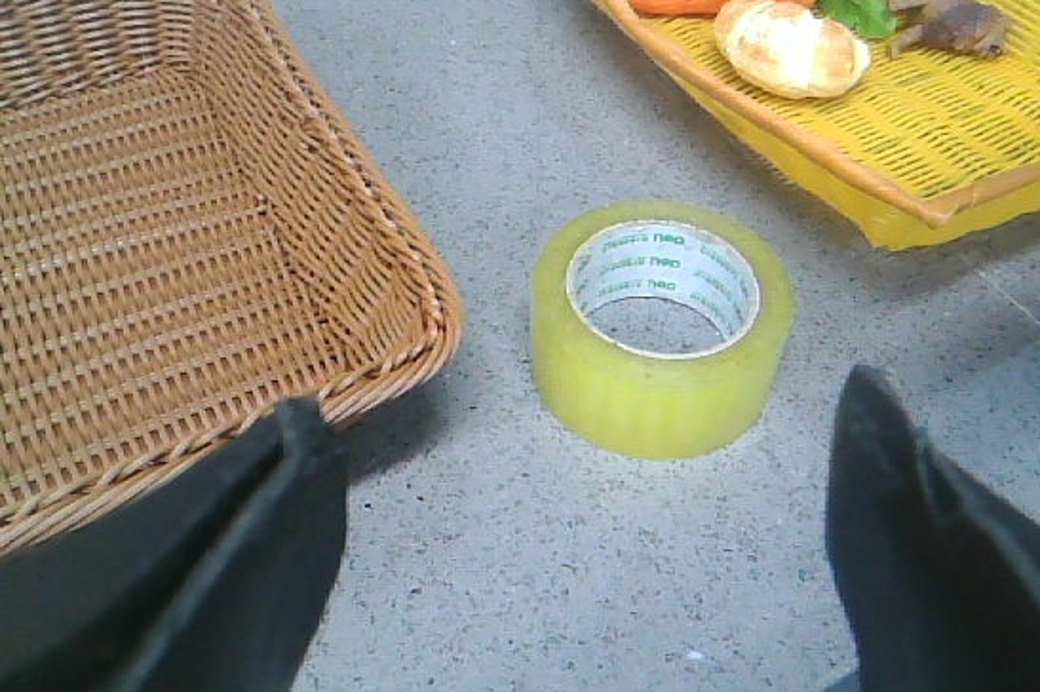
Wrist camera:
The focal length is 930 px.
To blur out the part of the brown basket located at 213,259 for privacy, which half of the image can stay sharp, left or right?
right
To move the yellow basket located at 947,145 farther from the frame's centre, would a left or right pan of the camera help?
left
